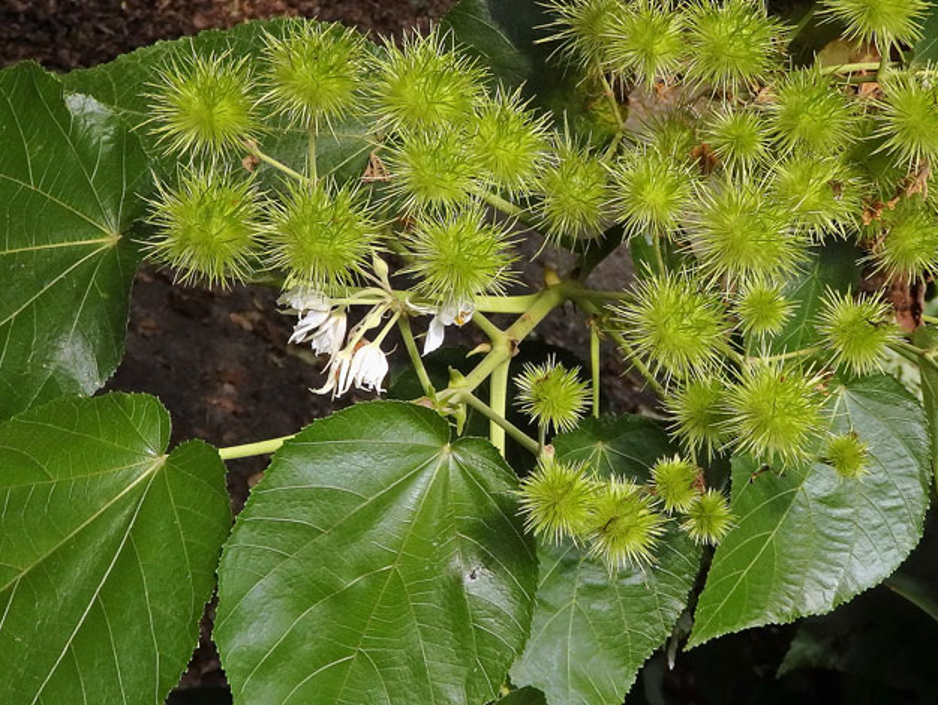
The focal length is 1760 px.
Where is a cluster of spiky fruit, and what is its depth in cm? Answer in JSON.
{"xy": [646, 179], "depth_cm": 61.4}
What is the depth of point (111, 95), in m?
0.71
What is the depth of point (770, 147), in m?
0.63
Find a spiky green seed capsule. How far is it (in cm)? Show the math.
Location: (670, 323)
Edge pixels: (624, 299), (721, 350)
Size in pixels = √((721 - 624)² + (350 - 299)²) = 110 px
Real size ≈ 3.8 cm
Distance = focal length · real size / size in pixels = 1760 · 3.8 / 110 = 60.8 cm
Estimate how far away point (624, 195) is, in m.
0.62
